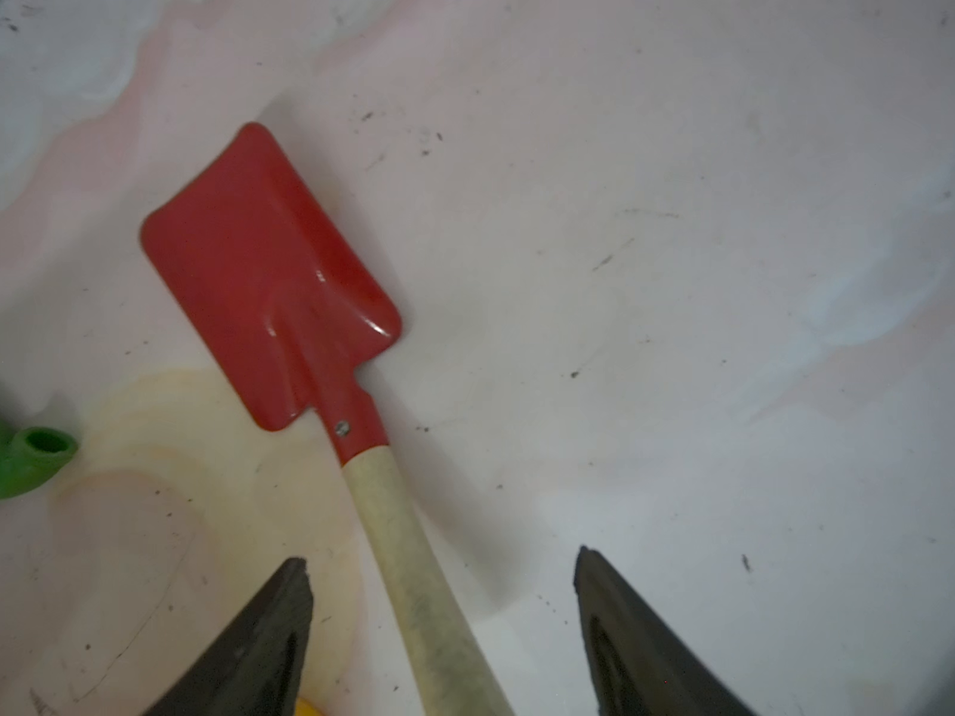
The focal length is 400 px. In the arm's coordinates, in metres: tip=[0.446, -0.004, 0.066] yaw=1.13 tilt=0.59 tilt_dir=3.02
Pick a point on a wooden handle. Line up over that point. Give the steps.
Wooden handle: pixel (458, 684)
Going straight down, the gripper lands at: (469, 515)
Error right in the image ≈ 0.003 m
Error up in the image ≈ -0.025 m
Image right, in the arm's axes = (cos(yaw), sin(yaw)) = (cos(1.13), sin(1.13)) = (0.427, 0.904)
Image up, in the arm's axes = (-sin(yaw), cos(yaw)) = (-0.904, 0.427)
Move = error right × image right + error up × image up = 0.003 × (0.427, 0.904) + (-0.025) × (-0.904, 0.427) = (0.024, -0.008) m
New position = tip + move = (0.446, -0.004) + (0.024, -0.008) = (0.470, -0.012) m
Distance to move = √(0.024² + (-0.008)²) = 0.025 m
Lined up before moving (within 0.02 m)? 0.025 ≥ 0.02, so no
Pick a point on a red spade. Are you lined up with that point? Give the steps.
Red spade: pixel (286, 306)
Going straight down, the gripper lands at: (469, 515)
Error right in the image ≈ -0.065 m
Error up in the image ≈ 0.069 m
Image right, in the arm's axes = (cos(yaw), sin(yaw)) = (cos(1.13), sin(1.13)) = (0.427, 0.904)
Image up, in the arm's axes = (-sin(yaw), cos(yaw)) = (-0.904, 0.427)
Move = error right × image right + error up × image up = -0.065 × (0.427, 0.904) + 0.069 × (-0.904, 0.427) = (-0.090, -0.029) m
New position = tip + move = (0.446, -0.004) + (-0.090, -0.029) = (0.356, -0.033) m
Distance to move = √((-0.090)² + (-0.029)²) = 0.095 m
Lined up (within 0.02 m)? 0.095 ≥ 0.02, so no
